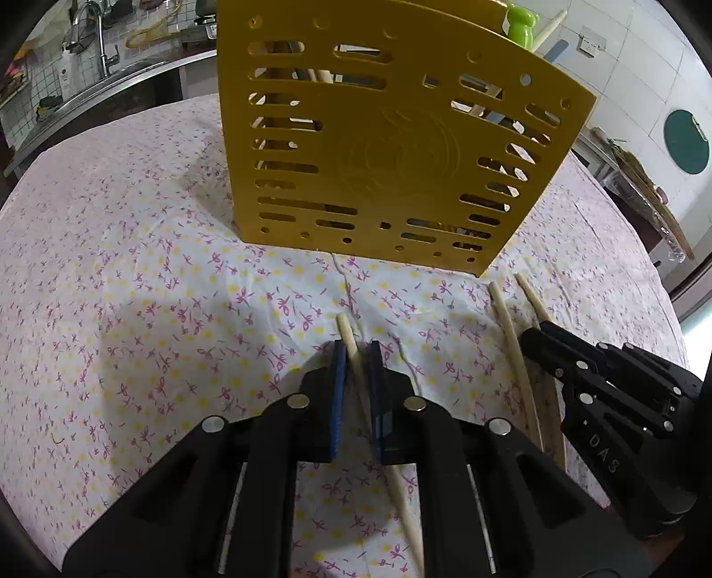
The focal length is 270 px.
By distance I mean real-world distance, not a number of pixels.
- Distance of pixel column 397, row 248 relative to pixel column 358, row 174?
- Roughly 52 millimetres.
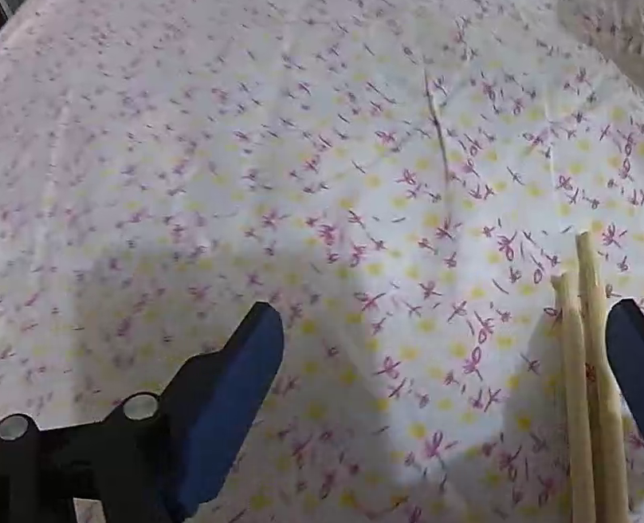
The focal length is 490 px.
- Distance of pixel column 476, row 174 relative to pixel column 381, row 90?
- Roughly 55 millimetres.
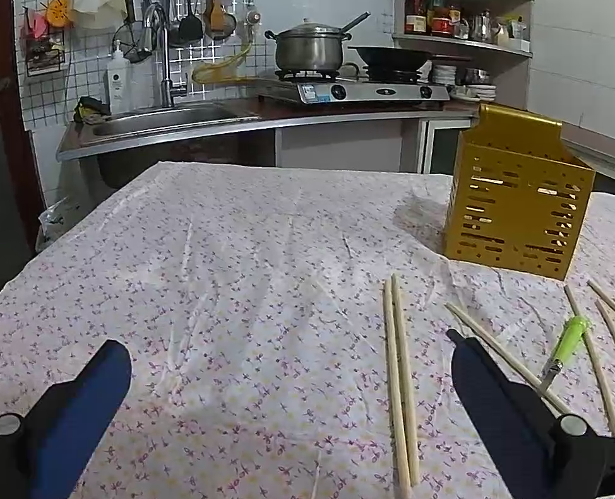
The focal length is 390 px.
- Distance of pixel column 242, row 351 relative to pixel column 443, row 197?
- Roughly 412 millimetres.
